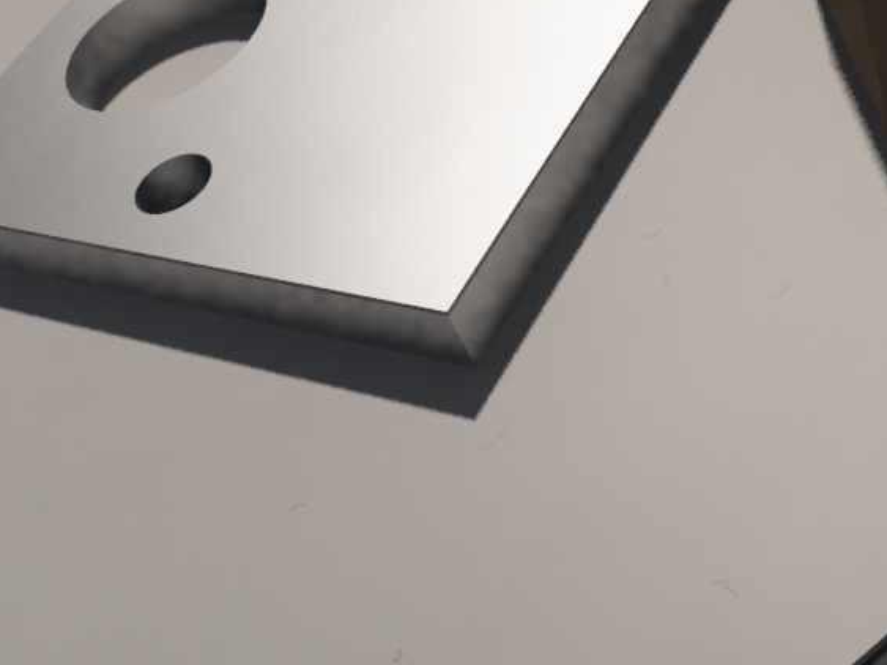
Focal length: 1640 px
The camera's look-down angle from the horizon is 43 degrees.
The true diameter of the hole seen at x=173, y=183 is 18 millimetres.
